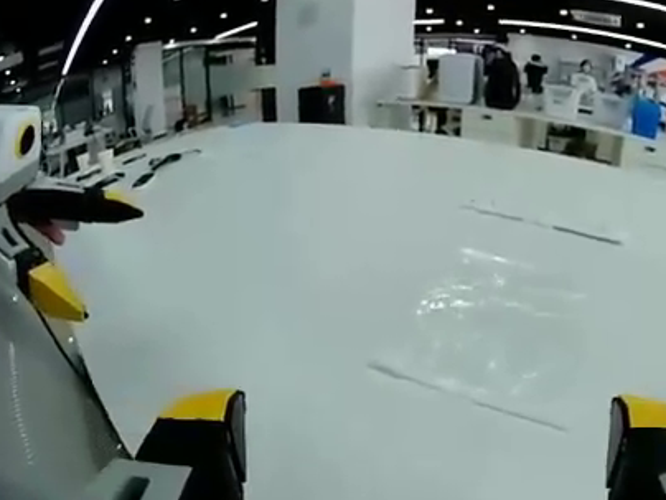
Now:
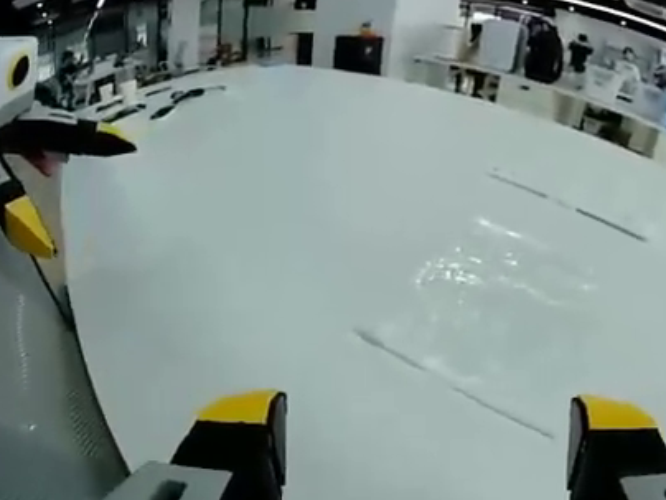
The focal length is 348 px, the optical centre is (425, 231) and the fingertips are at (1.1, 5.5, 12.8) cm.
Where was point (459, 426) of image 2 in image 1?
[479, 432]
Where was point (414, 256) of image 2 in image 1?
[409, 292]
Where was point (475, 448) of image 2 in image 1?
[498, 448]
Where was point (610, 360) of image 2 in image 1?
[608, 357]
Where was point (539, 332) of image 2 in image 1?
[537, 342]
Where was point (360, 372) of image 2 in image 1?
[378, 398]
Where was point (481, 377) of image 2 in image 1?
[489, 388]
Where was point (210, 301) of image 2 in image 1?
[225, 353]
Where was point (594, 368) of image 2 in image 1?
[598, 367]
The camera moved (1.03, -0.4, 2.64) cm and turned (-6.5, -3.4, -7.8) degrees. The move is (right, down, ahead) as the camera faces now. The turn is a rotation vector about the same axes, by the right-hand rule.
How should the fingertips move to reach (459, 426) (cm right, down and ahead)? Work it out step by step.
Same point in image 1: (479, 432)
Lens distortion: too large to triangulate
Estimated depth ≈ 19.7 cm
Right of the camera ≈ 2.2 cm
Down from the camera ≈ 12.5 cm
From the fingertips = (right, down, depth) − fingertips = (2.2, 12.5, 19.7) − (1.1, 5.5, 12.8) = (1.1, 7.0, 6.9) cm
Would the fingertips close on that exact spot? no
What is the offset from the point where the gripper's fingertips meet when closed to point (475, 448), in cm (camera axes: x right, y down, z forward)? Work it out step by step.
Same point in image 1: (498, 448)
Lens distortion: too large to triangulate
Estimated depth ≈ 18.4 cm
Right of the camera ≈ 3.1 cm
Down from the camera ≈ 13.4 cm
From the fingertips = (right, down, depth) − fingertips = (3.1, 13.4, 18.4) − (1.1, 5.5, 12.8) = (2.0, 7.9, 5.6) cm
Would the fingertips close on that exact spot? no
